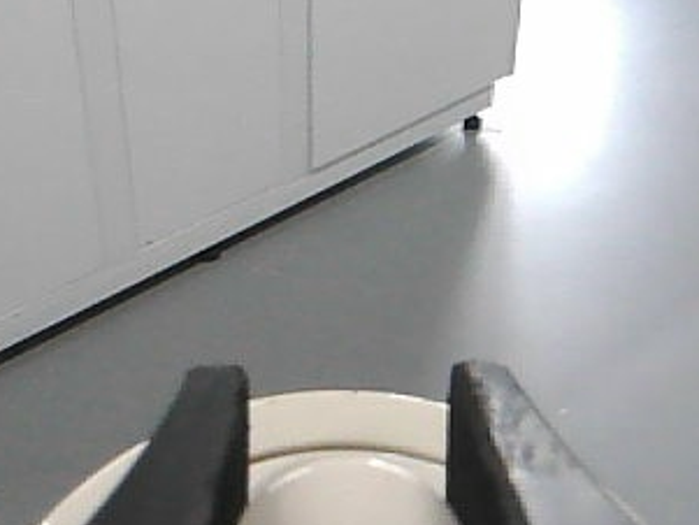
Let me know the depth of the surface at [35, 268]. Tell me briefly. The estimated depth of the surface at [35, 268] from the camera is 1.62 metres.
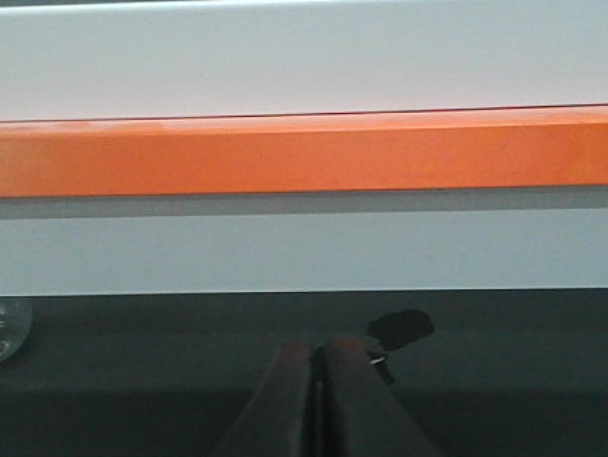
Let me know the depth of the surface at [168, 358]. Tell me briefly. The estimated depth of the surface at [168, 358] from the camera is 0.41 metres.
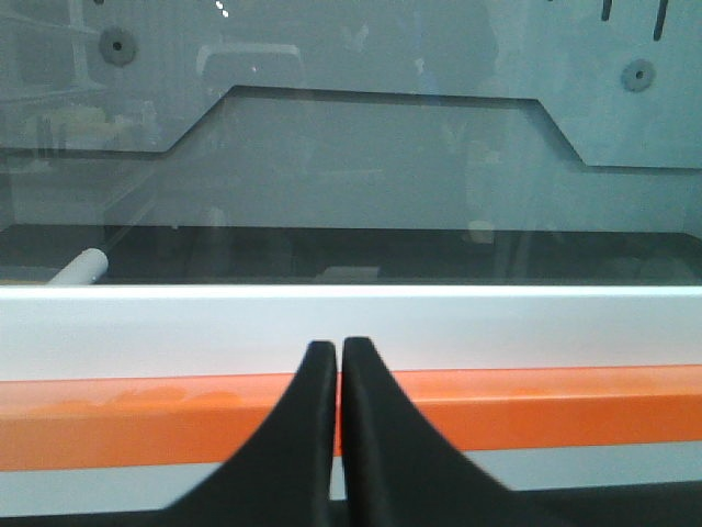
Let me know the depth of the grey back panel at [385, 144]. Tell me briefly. The estimated depth of the grey back panel at [385, 144] from the camera is 1.01 metres.
